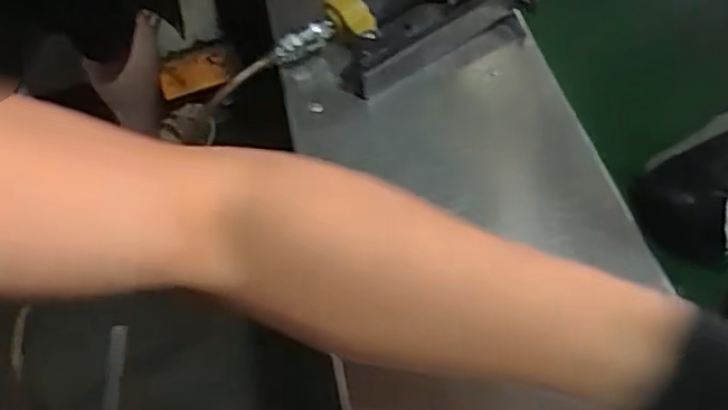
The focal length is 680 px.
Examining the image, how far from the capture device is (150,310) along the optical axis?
1.12 m

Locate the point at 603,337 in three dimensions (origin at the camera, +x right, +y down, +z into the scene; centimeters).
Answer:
(10.4, 5.7, 29.0)

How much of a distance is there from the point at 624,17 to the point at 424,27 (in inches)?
39.36

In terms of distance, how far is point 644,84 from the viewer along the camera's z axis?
5.120ft

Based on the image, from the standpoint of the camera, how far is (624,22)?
55.61 inches

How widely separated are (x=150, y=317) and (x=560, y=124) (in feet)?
2.67

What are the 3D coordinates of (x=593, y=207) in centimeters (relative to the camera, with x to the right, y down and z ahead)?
(16.8, 0.2, 48.5)

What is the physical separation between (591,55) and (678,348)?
1341 millimetres

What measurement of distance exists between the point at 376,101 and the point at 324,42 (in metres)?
0.07

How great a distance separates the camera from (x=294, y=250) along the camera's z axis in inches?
11.40

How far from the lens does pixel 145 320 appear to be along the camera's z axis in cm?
112.8

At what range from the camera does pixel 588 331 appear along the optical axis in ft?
0.95

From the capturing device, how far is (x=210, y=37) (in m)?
1.56

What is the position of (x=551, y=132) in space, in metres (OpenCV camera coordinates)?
(0.151, -0.058, 0.531)

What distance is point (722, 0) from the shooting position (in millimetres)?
1351

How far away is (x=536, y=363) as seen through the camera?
301mm

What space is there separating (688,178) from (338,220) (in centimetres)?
29.3
